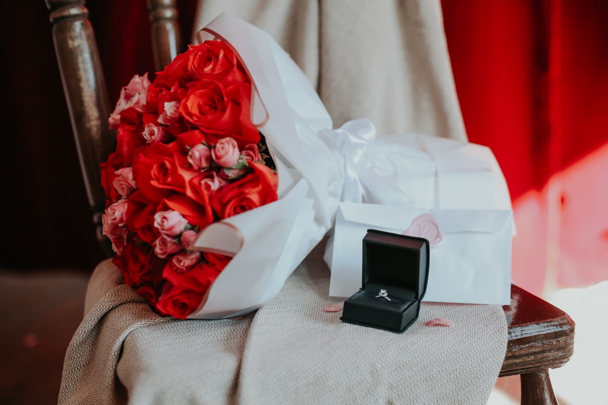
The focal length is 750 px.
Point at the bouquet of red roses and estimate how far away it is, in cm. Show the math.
Location: (182, 173)
Edge pixels: (155, 307), (211, 40)
Apparent size = √((211 - 155)² + (307 - 40)²) = 273 px
Real size ≈ 23.4 cm
Depth = focal length · real size / apparent size = 750 · 23.4 / 273 = 64.3 cm
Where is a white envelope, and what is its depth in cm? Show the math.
Location: (449, 261)
Edge pixels: (331, 241), (509, 259)
Apparent size = √((509 - 331)² + (259 - 241)²) = 179 px
Real size ≈ 16.8 cm
Depth = focal length · real size / apparent size = 750 · 16.8 / 179 = 70.4 cm
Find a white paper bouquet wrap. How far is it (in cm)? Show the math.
Location: (329, 183)
Edge pixels: (207, 226), (504, 183)
Apparent size = √((504 - 207)² + (226 - 183)²) = 300 px
Real size ≈ 28.2 cm
Depth = focal length · real size / apparent size = 750 · 28.2 / 300 = 70.5 cm
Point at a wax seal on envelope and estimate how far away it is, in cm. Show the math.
Location: (425, 229)
Edge pixels: (411, 222), (442, 237)
Apparent size = √((442 - 411)² + (237 - 222)²) = 34 px
Real size ≈ 3.3 cm
Depth = focal length · real size / apparent size = 750 · 3.3 / 34 = 72.8 cm
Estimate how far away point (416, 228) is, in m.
0.713
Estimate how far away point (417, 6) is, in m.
0.930
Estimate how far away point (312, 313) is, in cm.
67.6
